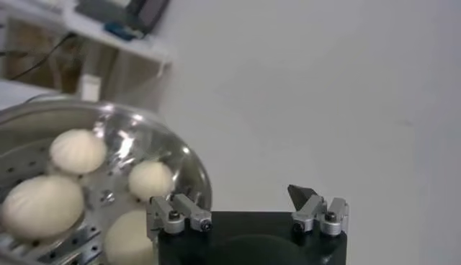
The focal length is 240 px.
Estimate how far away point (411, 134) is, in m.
0.337
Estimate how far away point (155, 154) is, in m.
0.458
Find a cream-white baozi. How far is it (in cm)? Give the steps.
Location: (44, 204)
Edge pixels: (43, 176), (43, 237)
Size in pixels = 237 − 176 = 61 px
True size ≈ 7.1 cm
Depth = focal length × true size / size in pixels = 240 × 7.1 / 61 = 27.9 cm
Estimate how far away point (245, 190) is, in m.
0.571
